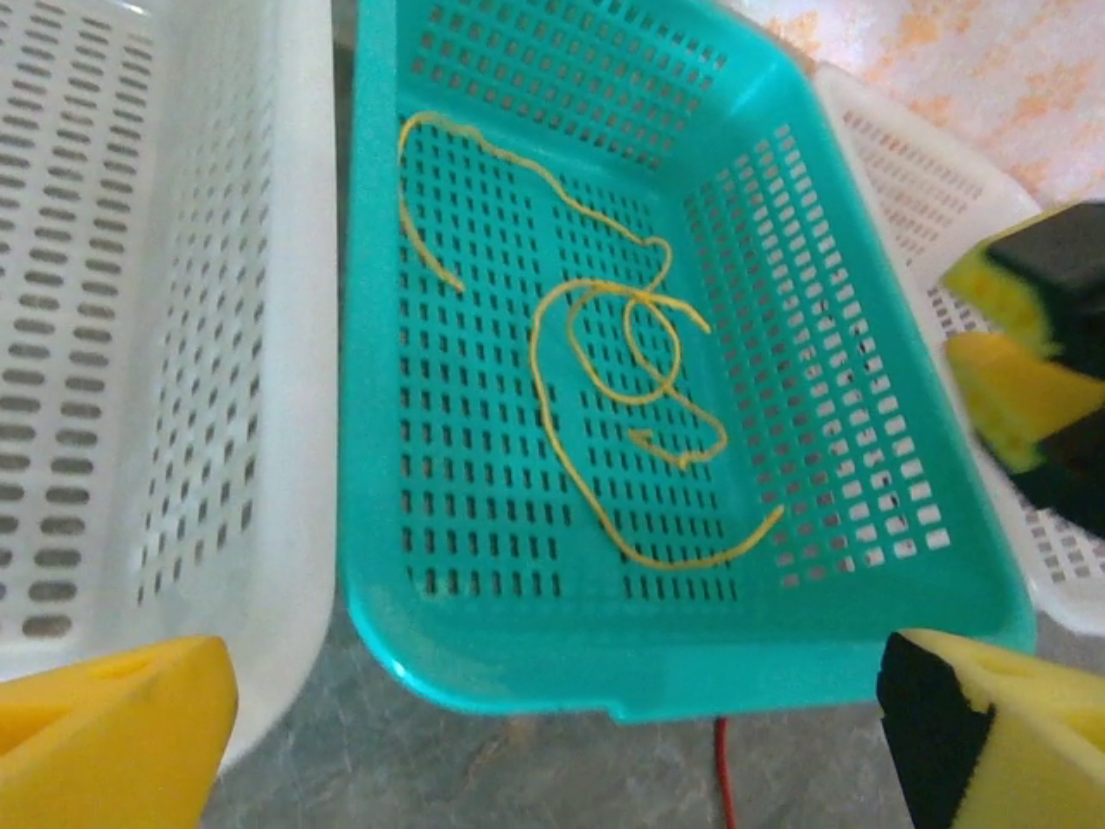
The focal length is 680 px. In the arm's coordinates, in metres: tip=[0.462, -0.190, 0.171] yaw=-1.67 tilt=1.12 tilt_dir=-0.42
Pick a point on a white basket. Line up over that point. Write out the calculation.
White basket: at (170, 280)
Going straight down, the gripper lands at: (286, 765)
Error right in the image: about -0.073 m
Error up in the image: about 0.139 m
Image right, in the arm's axes = (cos(yaw), sin(yaw)) = (cos(-1.67), sin(-1.67)) = (-0.099, -0.995)
Image up, in the arm's axes = (-sin(yaw), cos(yaw)) = (0.995, -0.099)
Move = error right * image right + error up * image up = -0.073 * (-0.099, -0.995) + 0.139 * (0.995, -0.099) = (0.146, 0.059) m
New position = tip + move = (0.462, -0.190) + (0.146, 0.059) = (0.608, -0.131) m
Length of the move = sqrt(0.146^2 + 0.059^2) = 0.157 m
Lined up before the move (within 0.02 m)? 0.157 >= 0.02, so no
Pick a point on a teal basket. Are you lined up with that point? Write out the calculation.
Teal basket: at (674, 120)
Going straight down, the gripper lands at: (286, 765)
Error right in the image: about 0.144 m
Error up in the image: about 0.351 m
Image right, in the arm's axes = (cos(yaw), sin(yaw)) = (cos(-1.67), sin(-1.67)) = (-0.099, -0.995)
Image up, in the arm's axes = (-sin(yaw), cos(yaw)) = (0.995, -0.099)
Move = error right * image right + error up * image up = 0.144 * (-0.099, -0.995) + 0.351 * (0.995, -0.099) = (0.335, -0.178) m
New position = tip + move = (0.462, -0.190) + (0.335, -0.178) = (0.797, -0.368) m
Length of the move = sqrt(0.335^2 + (-0.178)^2) = 0.379 m
Lined up (within 0.02 m)? 0.379 >= 0.02, so no
